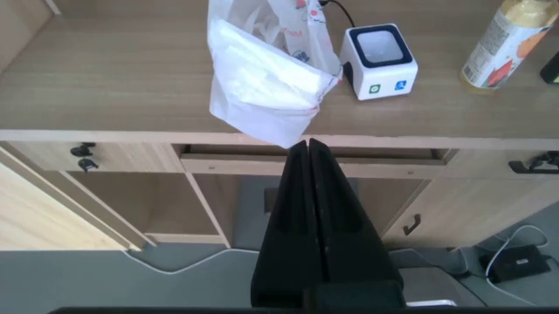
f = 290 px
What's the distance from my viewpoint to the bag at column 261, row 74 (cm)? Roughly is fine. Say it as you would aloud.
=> Thirty-six centimetres.
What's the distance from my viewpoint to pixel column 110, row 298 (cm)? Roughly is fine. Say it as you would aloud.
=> Ninety-six centimetres.
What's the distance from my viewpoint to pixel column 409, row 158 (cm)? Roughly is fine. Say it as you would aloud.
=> Fifty-six centimetres.
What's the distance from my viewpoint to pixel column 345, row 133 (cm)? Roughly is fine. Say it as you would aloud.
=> Forty-four centimetres.
